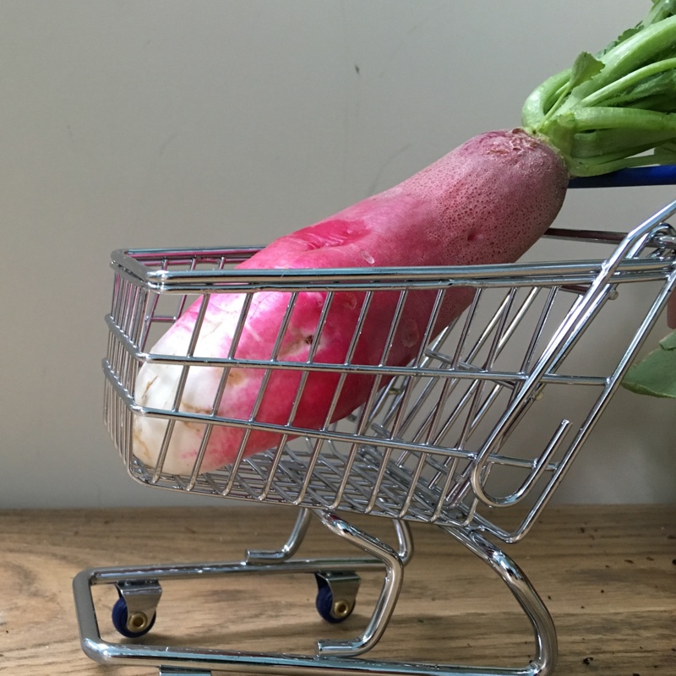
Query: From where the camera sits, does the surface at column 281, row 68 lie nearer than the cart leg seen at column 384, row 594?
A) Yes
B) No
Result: B)
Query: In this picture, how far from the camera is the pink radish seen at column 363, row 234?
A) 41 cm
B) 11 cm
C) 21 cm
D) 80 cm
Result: C)
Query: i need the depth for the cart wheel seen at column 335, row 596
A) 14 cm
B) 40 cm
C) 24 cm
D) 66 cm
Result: C)
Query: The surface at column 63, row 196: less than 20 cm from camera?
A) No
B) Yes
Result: A)
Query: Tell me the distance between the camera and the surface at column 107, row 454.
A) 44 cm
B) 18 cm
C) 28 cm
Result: C)
